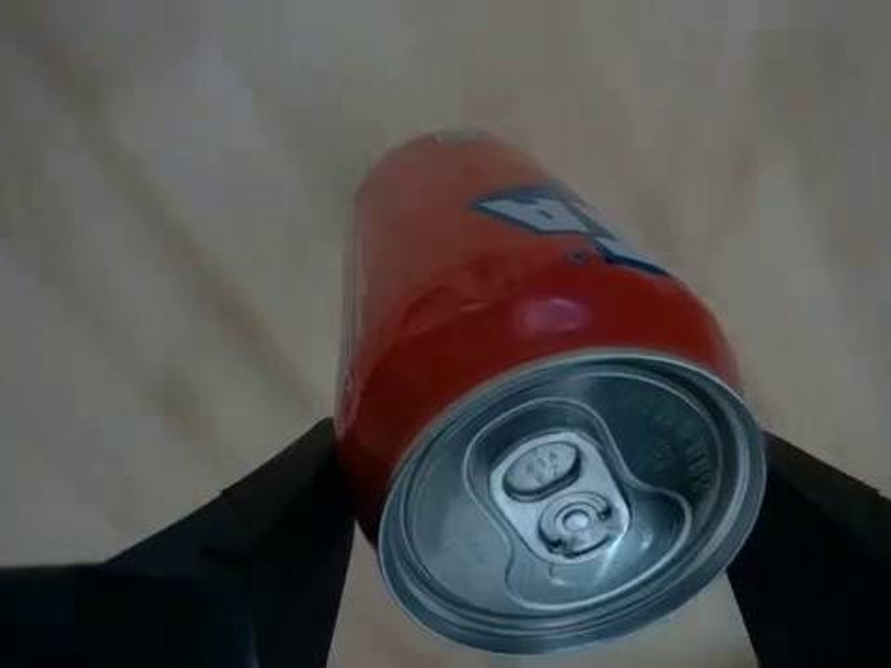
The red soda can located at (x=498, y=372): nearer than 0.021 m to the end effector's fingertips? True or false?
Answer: false
